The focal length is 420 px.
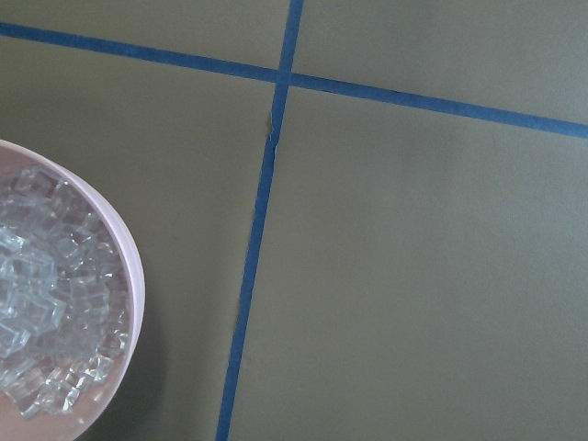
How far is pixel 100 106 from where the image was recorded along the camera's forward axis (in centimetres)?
33.4

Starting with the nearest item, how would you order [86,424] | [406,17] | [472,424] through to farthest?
[86,424] → [406,17] → [472,424]

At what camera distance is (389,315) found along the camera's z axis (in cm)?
34.6

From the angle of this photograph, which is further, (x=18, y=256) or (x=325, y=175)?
(x=325, y=175)

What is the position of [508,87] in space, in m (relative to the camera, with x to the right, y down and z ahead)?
(0.169, -0.104, 0.335)

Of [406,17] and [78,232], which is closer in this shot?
[78,232]

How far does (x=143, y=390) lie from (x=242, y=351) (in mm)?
87

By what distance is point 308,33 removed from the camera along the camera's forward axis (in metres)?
0.331

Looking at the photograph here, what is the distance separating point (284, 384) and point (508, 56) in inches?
12.53

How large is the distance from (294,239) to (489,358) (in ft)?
0.619

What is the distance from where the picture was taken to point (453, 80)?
33.4cm

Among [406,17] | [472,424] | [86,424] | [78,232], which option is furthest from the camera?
[472,424]

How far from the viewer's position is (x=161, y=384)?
0.348m

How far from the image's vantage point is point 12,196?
0.942 ft

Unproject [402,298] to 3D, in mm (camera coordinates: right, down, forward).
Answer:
(88, 64, 346)

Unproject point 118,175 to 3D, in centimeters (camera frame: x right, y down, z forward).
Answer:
(-14.0, -3.4, 33.7)

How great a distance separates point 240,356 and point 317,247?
0.358 feet

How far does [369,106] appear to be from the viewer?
0.335 meters

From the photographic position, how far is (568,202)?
34.2 cm

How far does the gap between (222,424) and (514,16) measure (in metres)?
0.402

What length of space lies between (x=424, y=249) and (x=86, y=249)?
25.0cm

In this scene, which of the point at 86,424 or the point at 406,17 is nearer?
the point at 86,424

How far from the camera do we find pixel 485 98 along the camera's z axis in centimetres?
33.6
